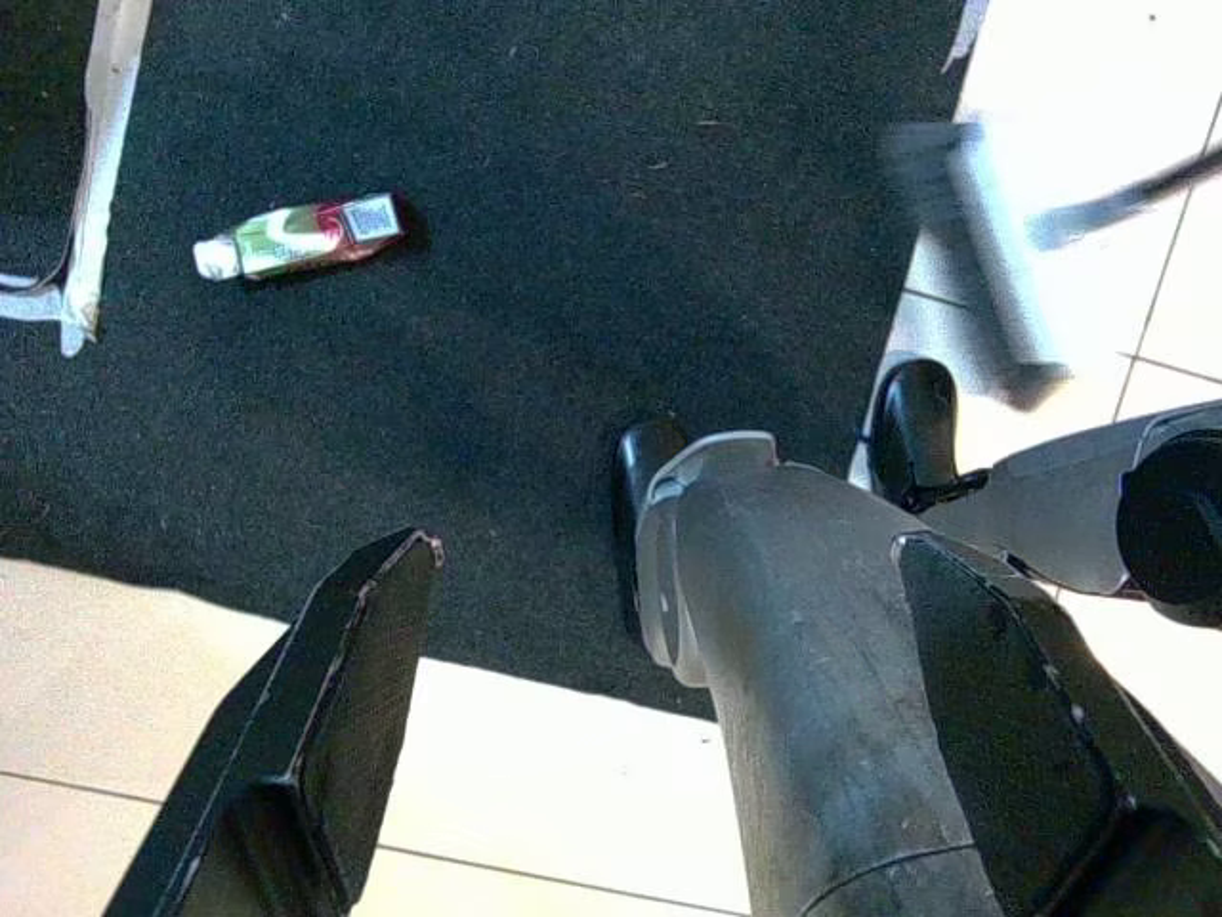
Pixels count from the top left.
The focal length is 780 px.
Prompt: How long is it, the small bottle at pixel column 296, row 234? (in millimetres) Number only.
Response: 163

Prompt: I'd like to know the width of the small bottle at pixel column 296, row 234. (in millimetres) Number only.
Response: 46

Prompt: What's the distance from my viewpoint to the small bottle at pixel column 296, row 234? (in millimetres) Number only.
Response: 583

